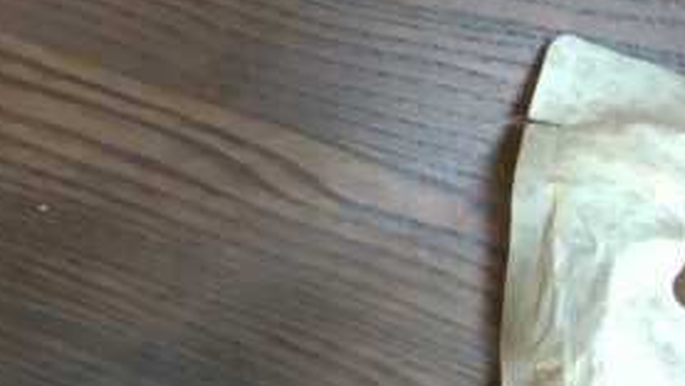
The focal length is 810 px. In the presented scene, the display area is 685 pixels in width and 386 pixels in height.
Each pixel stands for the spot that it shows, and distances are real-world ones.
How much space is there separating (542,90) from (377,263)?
6.3 centimetres

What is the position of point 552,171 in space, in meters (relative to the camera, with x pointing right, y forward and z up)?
(0.052, 0.207, 0.005)

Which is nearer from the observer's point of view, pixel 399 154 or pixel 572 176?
pixel 572 176

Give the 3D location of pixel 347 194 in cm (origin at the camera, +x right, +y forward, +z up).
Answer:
(0.1, 22.6, -0.1)

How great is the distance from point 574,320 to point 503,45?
3.01 inches

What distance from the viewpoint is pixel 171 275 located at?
0.22 metres

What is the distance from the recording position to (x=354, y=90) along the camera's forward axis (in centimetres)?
22.4

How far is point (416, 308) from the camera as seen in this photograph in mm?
228

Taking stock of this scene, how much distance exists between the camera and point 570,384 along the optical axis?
19.8 centimetres

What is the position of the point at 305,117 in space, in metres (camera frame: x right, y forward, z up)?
(-0.011, 0.224, 0.020)

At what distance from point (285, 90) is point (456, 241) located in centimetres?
6.3

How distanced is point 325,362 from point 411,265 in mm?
37

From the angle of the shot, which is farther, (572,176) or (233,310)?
(233,310)

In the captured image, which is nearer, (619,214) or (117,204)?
(619,214)

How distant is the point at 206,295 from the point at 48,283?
4.6 centimetres

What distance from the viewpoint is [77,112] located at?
0.22 m

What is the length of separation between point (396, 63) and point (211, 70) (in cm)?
5.1

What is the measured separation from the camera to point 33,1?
219 millimetres

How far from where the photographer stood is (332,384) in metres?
0.23

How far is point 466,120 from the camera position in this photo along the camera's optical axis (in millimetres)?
226

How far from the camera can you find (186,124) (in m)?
0.22
